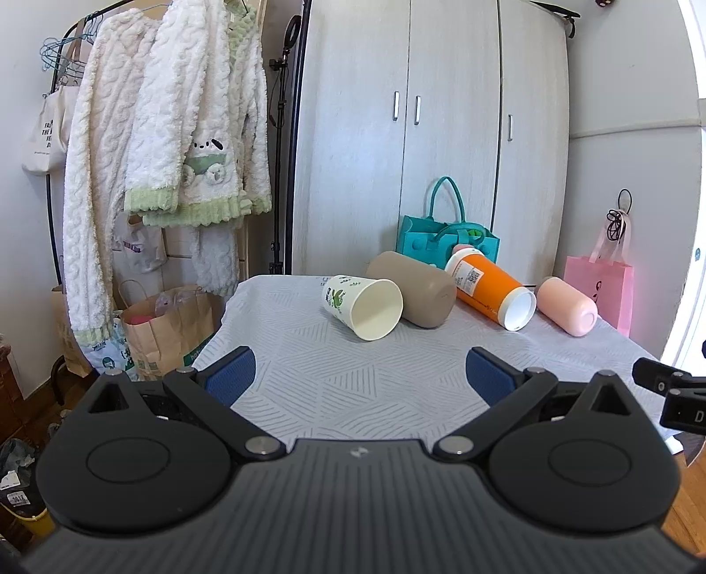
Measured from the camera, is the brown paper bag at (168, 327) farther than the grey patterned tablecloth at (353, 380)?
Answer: yep
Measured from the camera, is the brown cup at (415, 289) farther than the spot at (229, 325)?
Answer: yep
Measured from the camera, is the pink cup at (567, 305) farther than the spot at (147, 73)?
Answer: nope
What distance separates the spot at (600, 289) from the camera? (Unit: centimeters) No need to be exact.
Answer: 84 centimeters, roughly.
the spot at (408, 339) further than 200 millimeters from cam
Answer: yep
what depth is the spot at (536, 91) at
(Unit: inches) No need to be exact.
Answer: That's 38 inches.
